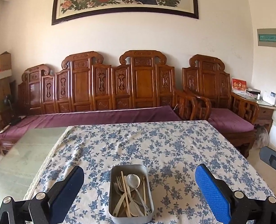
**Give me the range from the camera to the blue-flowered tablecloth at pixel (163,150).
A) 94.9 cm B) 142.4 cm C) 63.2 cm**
C)

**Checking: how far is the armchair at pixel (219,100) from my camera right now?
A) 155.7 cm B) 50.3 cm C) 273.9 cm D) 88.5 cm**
A)

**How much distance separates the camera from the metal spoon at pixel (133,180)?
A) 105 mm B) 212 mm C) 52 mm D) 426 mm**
D)

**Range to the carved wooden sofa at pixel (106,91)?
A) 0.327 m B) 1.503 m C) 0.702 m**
B)

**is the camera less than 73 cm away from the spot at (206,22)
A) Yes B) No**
B)

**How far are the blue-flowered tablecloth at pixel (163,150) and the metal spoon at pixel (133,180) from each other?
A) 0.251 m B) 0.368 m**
A)

